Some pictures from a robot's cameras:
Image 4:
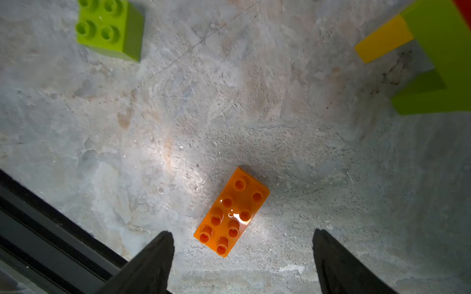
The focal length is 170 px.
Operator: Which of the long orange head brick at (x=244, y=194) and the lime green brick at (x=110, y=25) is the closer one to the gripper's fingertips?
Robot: the long orange head brick
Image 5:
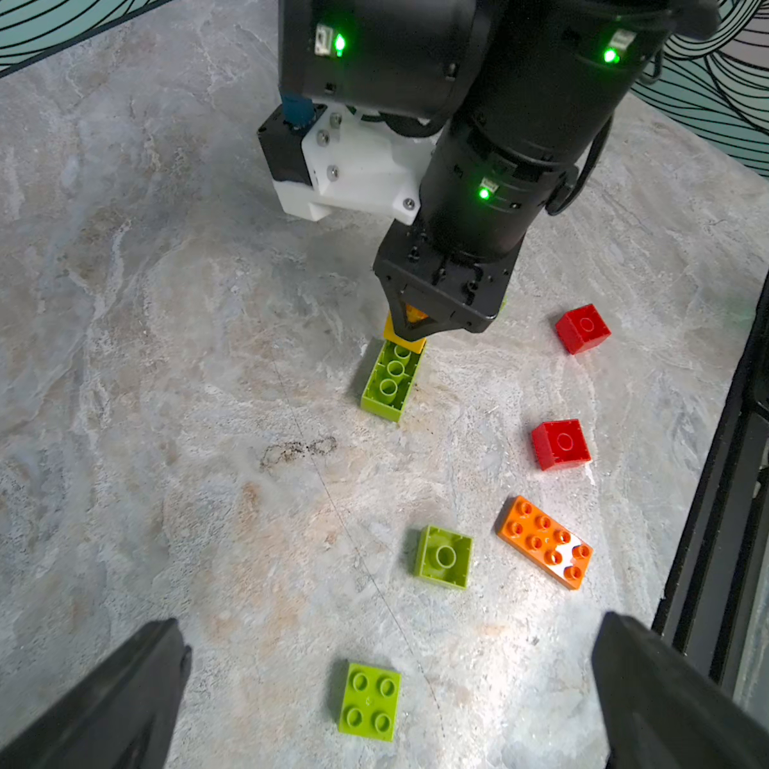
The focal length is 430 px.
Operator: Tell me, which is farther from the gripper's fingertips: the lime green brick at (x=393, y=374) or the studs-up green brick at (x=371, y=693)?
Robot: the lime green brick
